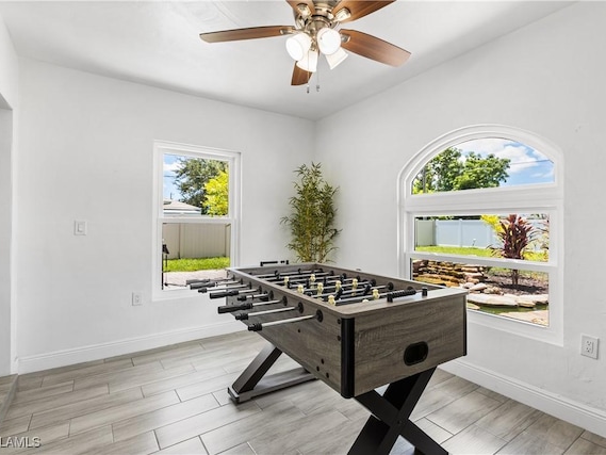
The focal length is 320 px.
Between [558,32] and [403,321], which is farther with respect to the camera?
[558,32]

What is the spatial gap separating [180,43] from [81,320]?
249 centimetres

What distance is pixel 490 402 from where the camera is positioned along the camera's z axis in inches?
86.4

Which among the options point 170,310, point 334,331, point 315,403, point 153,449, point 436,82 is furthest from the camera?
point 170,310

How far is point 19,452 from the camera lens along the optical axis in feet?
5.75

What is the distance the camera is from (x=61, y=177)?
283 centimetres

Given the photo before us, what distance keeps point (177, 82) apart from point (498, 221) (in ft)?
10.1

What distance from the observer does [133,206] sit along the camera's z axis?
3141mm

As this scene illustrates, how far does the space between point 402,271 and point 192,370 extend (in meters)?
2.07

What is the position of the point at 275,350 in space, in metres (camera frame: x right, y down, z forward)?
(-0.19, 0.83, 2.19)

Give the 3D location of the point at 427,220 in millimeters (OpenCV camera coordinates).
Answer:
(1159, -70, 2978)

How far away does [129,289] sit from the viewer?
311 cm

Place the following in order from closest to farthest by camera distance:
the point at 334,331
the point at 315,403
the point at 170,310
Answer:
1. the point at 334,331
2. the point at 315,403
3. the point at 170,310

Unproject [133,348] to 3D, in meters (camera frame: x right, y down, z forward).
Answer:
(-1.61, 1.16, 3.10)

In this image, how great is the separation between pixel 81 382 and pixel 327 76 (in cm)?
327

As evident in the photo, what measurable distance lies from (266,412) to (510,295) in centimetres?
194

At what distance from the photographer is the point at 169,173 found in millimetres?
3426

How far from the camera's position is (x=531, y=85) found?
2155mm

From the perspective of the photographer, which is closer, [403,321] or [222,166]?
[403,321]

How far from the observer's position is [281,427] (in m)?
1.94

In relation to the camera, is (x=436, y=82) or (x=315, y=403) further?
(x=436, y=82)

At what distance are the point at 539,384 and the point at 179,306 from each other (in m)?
3.12

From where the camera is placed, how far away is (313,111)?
12.9ft
